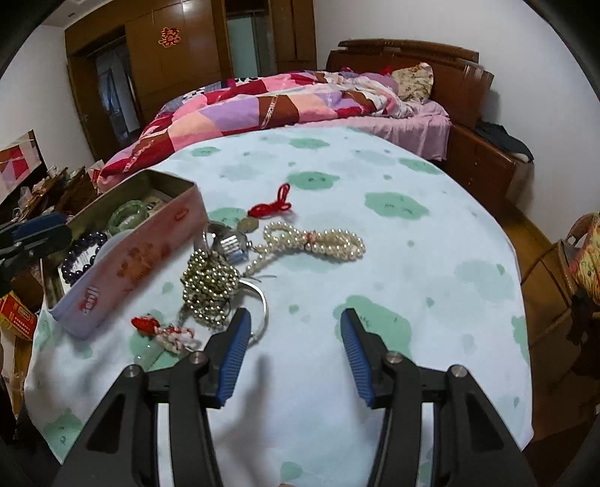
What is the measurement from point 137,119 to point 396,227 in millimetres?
5304

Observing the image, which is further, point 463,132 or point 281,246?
point 463,132

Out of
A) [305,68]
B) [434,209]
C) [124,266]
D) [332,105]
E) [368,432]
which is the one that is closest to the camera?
[368,432]

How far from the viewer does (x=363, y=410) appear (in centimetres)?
10.4

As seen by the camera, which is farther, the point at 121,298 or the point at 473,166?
the point at 473,166

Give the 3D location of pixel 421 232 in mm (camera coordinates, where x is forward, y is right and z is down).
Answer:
(197, 125, -23)

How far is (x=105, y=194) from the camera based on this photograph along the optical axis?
227 mm

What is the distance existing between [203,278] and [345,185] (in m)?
0.192

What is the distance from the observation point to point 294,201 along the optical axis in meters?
0.250

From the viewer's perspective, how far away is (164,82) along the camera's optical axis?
2047mm

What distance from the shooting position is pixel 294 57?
2408 mm

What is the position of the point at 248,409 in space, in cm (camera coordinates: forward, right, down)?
(11.2, -2.6, 9.1)

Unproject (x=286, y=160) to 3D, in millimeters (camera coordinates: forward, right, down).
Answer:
(317, -9, -139)

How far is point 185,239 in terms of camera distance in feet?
0.720

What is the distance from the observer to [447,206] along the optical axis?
0.216 meters

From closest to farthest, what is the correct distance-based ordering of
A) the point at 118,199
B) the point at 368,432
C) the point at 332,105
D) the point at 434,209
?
the point at 368,432 → the point at 434,209 → the point at 118,199 → the point at 332,105

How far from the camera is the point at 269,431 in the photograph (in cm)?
10.0

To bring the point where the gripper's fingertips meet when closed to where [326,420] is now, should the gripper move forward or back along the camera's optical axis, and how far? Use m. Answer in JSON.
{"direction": "back", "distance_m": 0.027}

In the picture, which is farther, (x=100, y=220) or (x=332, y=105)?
(x=332, y=105)

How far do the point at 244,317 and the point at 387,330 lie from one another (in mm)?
93

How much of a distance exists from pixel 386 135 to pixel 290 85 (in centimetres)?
60.2

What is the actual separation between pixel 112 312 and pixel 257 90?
4.086ft

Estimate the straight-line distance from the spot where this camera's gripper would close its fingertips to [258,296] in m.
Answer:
0.050

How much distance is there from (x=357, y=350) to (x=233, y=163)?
0.328m

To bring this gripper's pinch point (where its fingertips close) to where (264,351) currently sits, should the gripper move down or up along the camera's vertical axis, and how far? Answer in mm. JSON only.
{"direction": "down", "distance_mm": 26}

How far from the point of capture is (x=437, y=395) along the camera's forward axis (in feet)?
0.197

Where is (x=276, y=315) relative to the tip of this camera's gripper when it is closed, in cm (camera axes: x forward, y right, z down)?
(2.9, -1.3, 0.6)
